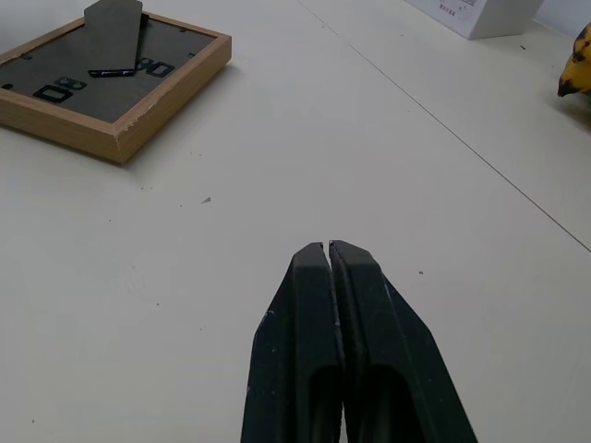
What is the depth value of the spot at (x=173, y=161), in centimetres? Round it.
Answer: 21 centimetres
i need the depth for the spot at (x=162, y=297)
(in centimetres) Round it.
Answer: 16 centimetres
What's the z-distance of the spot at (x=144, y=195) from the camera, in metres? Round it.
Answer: 0.19 metres
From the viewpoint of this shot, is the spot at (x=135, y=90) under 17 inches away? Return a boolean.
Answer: True
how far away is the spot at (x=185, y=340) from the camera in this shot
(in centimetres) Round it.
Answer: 14 centimetres
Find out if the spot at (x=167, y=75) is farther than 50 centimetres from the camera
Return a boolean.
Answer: False
